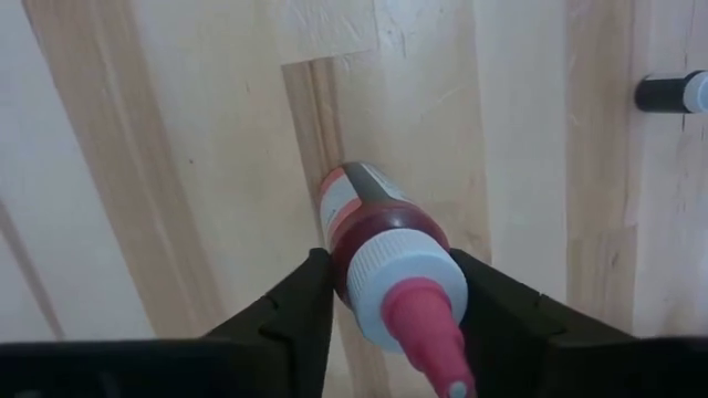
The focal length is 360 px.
Looking at this photo, what's the depth of pixel (209, 23)? Reply in plain English.

Around 0.145 metres.

Compare pixel (323, 253) with pixel (638, 355): which one is closer to the camera? Reply in plain English.

Pixel (638, 355).

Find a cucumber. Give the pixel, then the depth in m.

I don't see any cucumber in this image.

Find the red bottle. Give the pixel, then the depth in m.

(382, 237), 0.084 metres

Check whether the camera can see a white collar.

Yes

